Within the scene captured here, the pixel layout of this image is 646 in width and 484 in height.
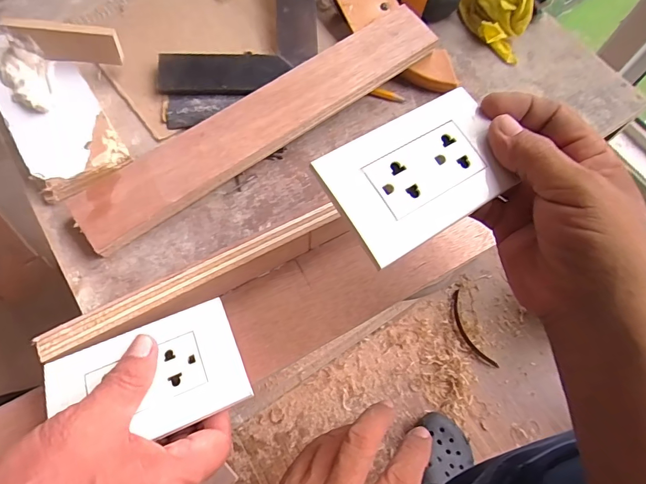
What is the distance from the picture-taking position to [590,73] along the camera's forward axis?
468mm

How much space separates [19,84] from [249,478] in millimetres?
666

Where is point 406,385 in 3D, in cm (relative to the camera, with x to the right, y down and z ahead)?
(16.2, 27.6, 78.7)

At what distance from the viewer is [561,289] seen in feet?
0.740

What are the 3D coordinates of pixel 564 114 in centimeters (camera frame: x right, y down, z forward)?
(14.5, -7.6, 24.4)

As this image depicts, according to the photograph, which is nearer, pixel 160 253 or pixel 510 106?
pixel 510 106

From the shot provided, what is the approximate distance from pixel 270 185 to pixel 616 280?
28.3cm

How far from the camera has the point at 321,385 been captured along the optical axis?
0.775 m

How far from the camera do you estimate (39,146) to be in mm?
366

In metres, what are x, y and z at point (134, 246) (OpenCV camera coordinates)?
(-0.164, 0.004, 0.355)

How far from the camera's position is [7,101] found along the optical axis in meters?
0.381

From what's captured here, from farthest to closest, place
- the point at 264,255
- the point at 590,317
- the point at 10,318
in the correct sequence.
the point at 10,318 → the point at 264,255 → the point at 590,317

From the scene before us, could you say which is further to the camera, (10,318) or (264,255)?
(10,318)

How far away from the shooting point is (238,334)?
0.311 metres

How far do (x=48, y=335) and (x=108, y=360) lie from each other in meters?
0.046

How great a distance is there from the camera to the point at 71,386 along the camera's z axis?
0.251 m

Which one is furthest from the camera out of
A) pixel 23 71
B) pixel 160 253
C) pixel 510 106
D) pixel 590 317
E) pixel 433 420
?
pixel 433 420

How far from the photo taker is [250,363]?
30.3cm

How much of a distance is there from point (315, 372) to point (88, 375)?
0.566m

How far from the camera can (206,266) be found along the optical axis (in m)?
0.296

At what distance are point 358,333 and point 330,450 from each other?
0.539 meters

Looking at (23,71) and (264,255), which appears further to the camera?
(23,71)

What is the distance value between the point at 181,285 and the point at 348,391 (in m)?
0.568
